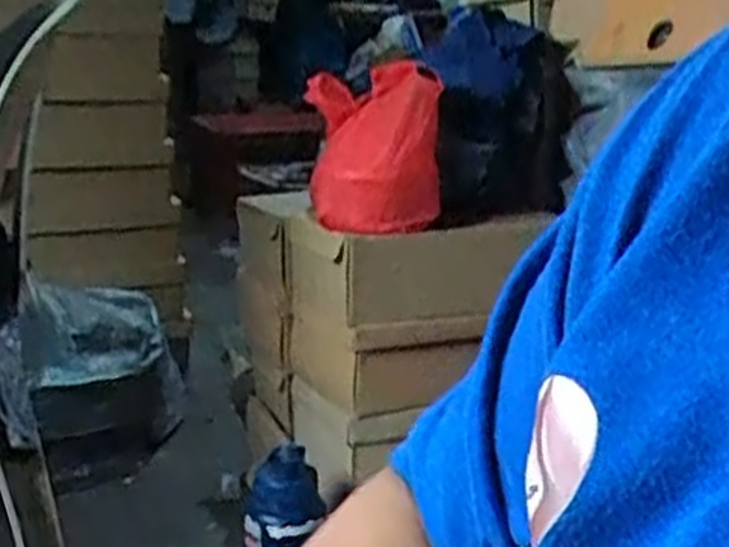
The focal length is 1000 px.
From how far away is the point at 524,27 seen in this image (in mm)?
1271

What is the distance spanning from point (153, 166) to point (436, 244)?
895 millimetres

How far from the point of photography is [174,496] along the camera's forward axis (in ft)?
5.13

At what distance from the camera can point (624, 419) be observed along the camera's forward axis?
0.21 m

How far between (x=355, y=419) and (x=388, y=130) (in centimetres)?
32.3

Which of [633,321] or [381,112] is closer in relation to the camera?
[633,321]

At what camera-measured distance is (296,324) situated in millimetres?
1229

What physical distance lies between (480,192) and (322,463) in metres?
0.37

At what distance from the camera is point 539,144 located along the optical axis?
49.93 inches

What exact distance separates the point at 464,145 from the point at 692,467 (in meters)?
0.98

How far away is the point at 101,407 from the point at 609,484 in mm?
1526

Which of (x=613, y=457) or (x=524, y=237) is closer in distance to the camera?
(x=613, y=457)

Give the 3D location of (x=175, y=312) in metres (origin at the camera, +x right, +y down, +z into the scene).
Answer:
(-0.378, 0.077, 2.013)

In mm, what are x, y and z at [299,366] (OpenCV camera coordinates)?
(-80, 115, 1239)

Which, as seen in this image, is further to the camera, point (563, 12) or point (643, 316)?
point (563, 12)

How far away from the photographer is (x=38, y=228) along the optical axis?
67.85 inches

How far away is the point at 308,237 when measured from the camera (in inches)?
45.53

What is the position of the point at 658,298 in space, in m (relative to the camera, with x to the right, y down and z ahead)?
(0.064, 0.005, 0.219)

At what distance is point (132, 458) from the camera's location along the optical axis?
165.8cm

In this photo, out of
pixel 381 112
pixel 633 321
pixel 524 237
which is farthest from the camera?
pixel 524 237

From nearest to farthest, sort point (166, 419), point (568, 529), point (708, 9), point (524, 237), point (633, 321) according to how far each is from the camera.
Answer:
point (568, 529) → point (633, 321) → point (708, 9) → point (524, 237) → point (166, 419)

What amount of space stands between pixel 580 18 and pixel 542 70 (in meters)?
0.15

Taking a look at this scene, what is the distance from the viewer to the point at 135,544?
137.8 centimetres
